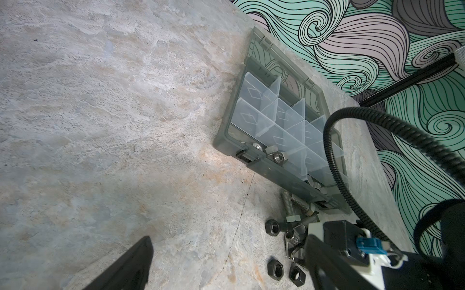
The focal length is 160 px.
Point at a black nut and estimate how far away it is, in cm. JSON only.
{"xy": [275, 266], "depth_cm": 23.0}
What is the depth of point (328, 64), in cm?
65.2
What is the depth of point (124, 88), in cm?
22.0
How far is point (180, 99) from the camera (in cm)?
26.0
